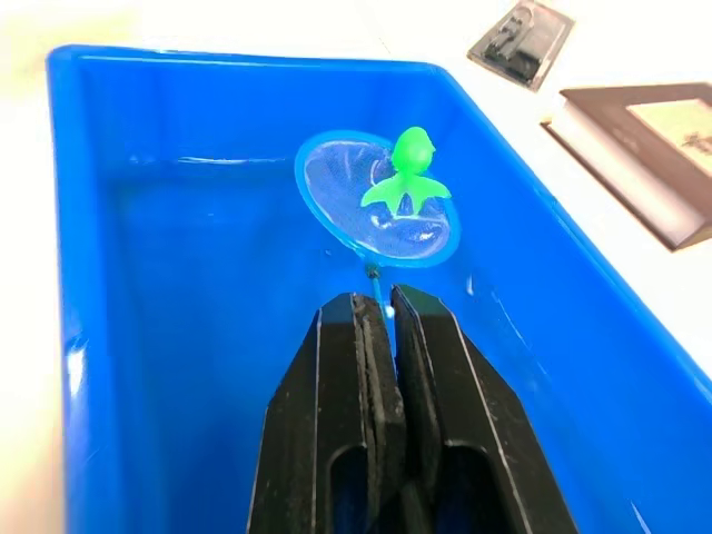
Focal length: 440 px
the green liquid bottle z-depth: not visible
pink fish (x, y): can't see any pink fish
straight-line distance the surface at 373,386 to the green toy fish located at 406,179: 13.7 centimetres
